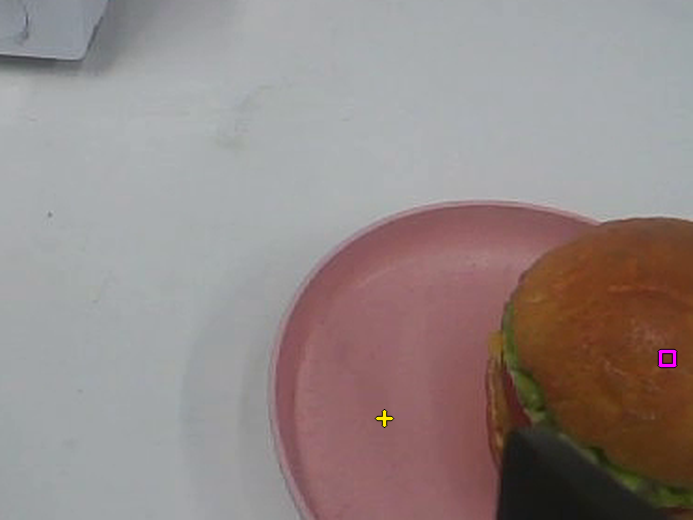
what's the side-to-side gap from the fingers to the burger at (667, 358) 5.3 inches to the right
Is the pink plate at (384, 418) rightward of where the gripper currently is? Yep
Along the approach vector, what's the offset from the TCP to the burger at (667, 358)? 5.9 inches
